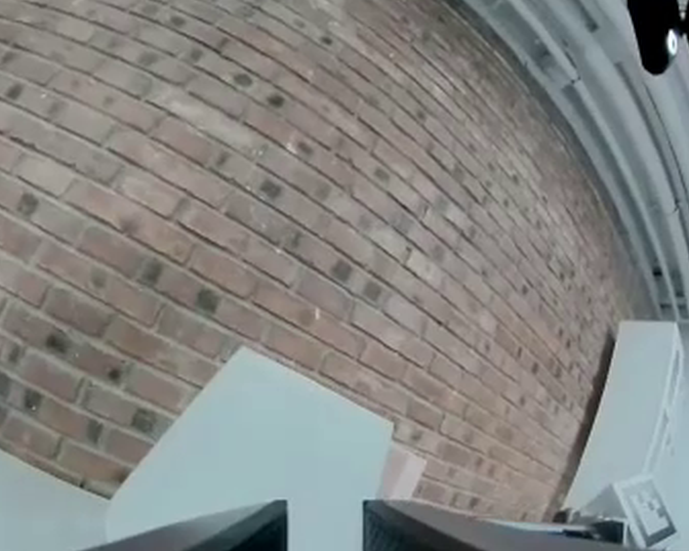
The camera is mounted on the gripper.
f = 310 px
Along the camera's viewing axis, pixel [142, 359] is 17.1 inches out.
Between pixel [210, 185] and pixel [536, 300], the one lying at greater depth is pixel [536, 300].
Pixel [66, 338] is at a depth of 15.2 inches.
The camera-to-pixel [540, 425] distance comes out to 34.8 inches.
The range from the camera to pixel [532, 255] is 36.1 inches.
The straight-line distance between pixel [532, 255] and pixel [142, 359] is 41.6 inches.
